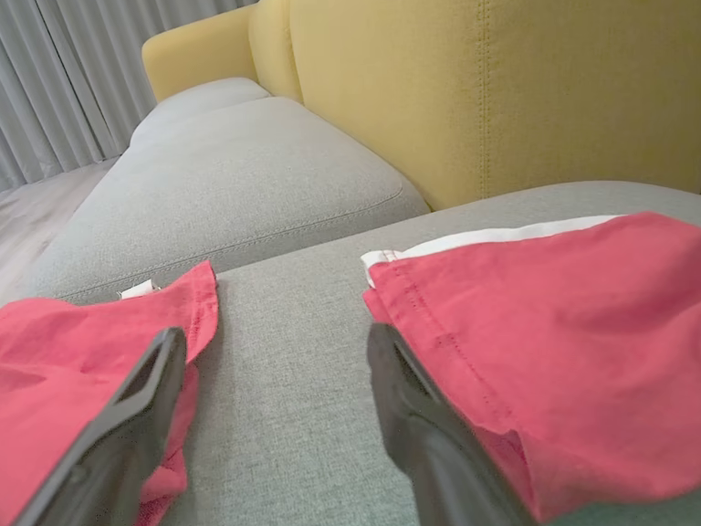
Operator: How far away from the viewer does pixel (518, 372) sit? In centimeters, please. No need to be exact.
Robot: around 17 cm
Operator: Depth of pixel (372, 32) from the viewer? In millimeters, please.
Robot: around 704 mm
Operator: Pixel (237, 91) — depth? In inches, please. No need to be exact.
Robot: around 72 in
